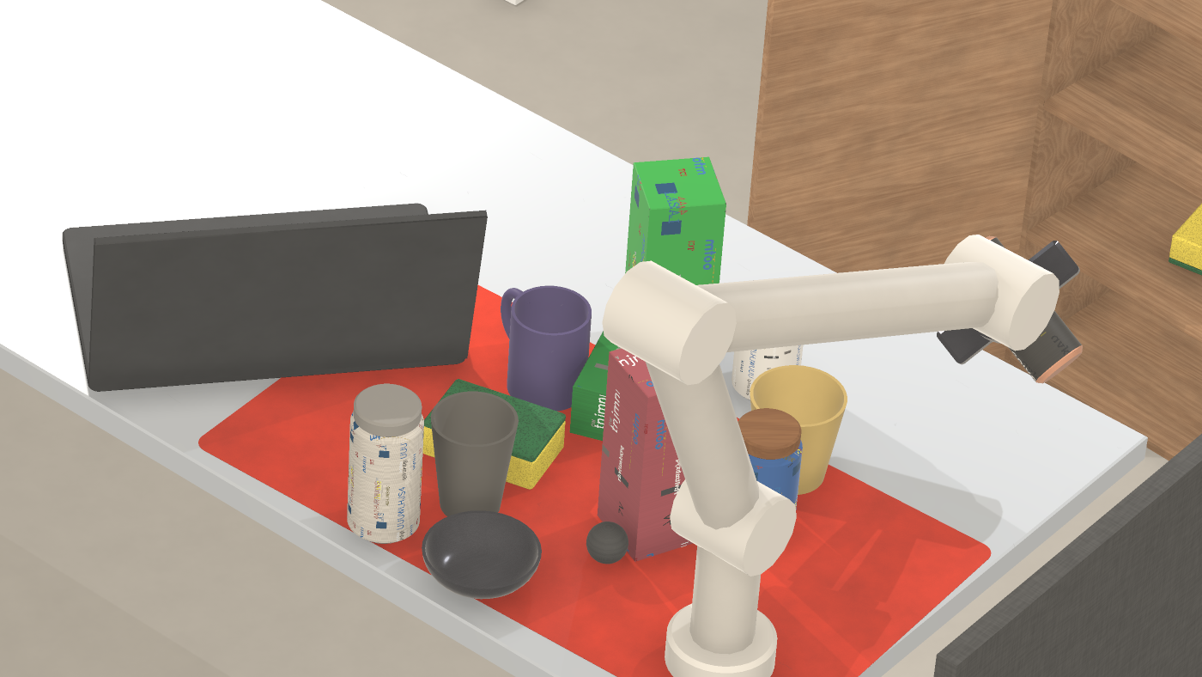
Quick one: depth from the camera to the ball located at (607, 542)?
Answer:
4.44 m.
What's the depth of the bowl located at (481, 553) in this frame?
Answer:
4.46 m.
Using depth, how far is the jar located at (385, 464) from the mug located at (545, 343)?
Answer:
0.25 m.
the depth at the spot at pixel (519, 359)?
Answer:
4.60 m.
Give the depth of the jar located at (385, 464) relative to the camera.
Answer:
4.40 m.
